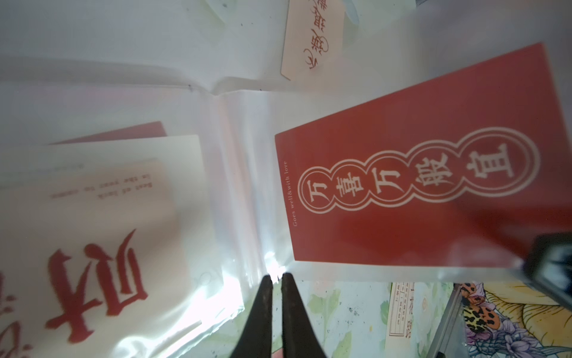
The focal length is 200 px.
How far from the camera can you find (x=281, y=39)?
0.197 m

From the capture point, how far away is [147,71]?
0.406 ft

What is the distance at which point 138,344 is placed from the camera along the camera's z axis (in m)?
0.101

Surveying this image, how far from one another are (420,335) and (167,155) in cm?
49.7

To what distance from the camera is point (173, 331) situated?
0.110 meters

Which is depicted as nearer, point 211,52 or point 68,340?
point 68,340

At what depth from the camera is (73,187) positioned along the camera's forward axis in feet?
0.291

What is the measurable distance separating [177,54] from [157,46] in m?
0.012

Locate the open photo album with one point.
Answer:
(235,149)

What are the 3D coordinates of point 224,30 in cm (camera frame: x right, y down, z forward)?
(-4.4, -10.6, 15.8)

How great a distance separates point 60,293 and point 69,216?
3.1cm

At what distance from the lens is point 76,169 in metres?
0.089

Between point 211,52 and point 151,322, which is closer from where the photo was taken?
point 151,322

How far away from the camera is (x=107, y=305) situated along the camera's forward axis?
9.4cm

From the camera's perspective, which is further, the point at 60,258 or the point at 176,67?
the point at 176,67

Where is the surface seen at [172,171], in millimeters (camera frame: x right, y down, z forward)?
(-61, -1, 113)

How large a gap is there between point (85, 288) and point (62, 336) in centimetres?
1.8

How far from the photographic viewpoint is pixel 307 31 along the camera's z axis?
0.723 feet
